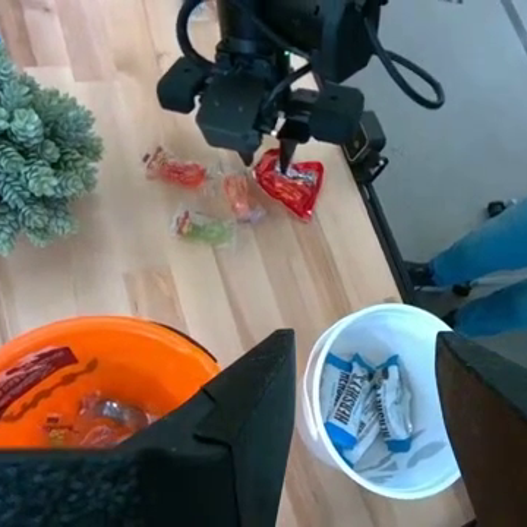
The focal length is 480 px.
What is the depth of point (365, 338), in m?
0.44
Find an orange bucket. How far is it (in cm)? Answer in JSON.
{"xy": [126, 359], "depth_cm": 33.3}
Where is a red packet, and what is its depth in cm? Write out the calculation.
Pixel: (293, 188)
Endpoints: (255, 173), (317, 193)
Span in pixels = √((317 - 255)² + (193 - 173)²) = 65 px
Physical span ≈ 7.1 cm
Depth = focal length · physical span / span in pixels = 480 · 7.1 / 65 = 52.4 cm
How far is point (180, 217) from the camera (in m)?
0.47
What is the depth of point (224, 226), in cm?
48.3
